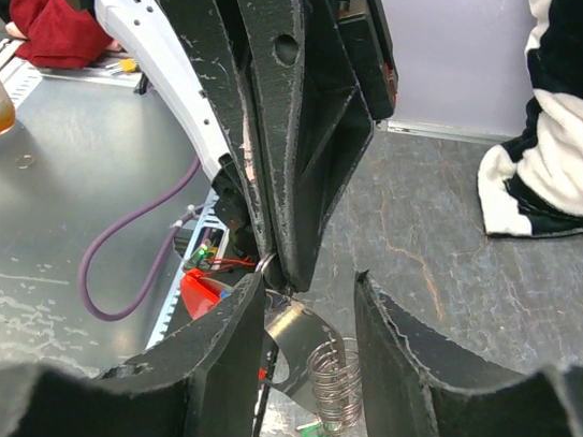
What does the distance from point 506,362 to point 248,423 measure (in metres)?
0.429

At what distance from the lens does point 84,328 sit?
1.616 feet

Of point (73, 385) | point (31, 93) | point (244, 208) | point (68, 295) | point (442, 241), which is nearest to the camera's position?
point (73, 385)

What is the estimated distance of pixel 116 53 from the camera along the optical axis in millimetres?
801

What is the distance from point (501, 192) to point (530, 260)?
95 millimetres

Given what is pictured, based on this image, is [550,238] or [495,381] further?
[550,238]

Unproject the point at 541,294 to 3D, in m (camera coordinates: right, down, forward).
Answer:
(0.281, 0.086, 0.503)

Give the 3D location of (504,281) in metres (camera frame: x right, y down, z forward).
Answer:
(0.243, 0.072, 0.515)

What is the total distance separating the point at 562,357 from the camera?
0.460 m

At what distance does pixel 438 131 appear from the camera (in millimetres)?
677

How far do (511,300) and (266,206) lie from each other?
435 mm

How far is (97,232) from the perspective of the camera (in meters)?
0.569

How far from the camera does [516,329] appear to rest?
18.88 inches

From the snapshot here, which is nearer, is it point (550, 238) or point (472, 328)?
point (472, 328)

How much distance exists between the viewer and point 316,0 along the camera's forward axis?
0.152m

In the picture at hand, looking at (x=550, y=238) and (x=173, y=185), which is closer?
(x=550, y=238)

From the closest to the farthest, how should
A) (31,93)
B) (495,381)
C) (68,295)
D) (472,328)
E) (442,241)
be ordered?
(495,381) → (472,328) → (68,295) → (442,241) → (31,93)

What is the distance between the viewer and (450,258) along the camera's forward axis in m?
0.538

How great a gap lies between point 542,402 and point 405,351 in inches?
1.97

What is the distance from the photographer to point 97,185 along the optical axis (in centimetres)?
61.7

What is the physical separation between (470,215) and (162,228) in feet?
1.257

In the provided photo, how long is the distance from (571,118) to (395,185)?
215 mm

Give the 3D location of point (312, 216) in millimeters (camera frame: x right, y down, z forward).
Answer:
(8, -1, 171)
